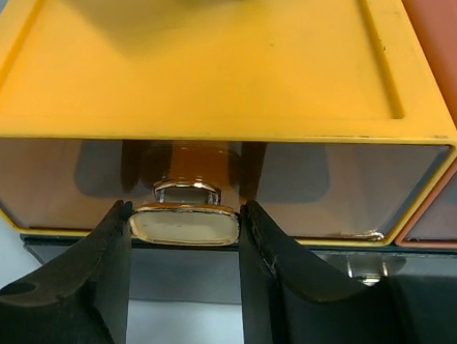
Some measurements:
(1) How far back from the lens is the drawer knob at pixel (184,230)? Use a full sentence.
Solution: The depth at the drawer knob at pixel (184,230) is 5.1 inches.
